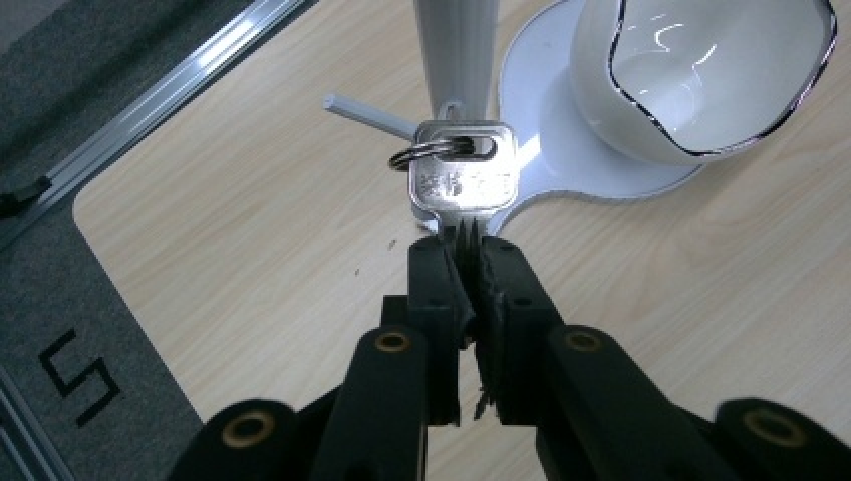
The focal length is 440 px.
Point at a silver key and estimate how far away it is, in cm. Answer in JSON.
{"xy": [462, 185], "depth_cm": 11.7}
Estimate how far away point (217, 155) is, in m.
0.360
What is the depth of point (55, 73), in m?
1.347
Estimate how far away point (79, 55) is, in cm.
134.9
